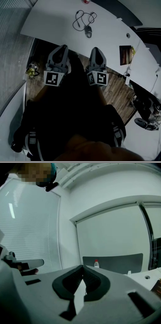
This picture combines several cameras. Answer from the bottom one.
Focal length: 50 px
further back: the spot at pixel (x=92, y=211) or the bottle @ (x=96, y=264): spot at pixel (x=92, y=211)
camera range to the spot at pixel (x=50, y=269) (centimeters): 55.6
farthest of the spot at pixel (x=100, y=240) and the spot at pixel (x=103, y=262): spot at pixel (x=100, y=240)
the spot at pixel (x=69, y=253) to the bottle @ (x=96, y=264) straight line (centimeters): 49.5
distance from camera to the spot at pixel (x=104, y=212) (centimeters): 63.2
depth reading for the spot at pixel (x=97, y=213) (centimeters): 70.6
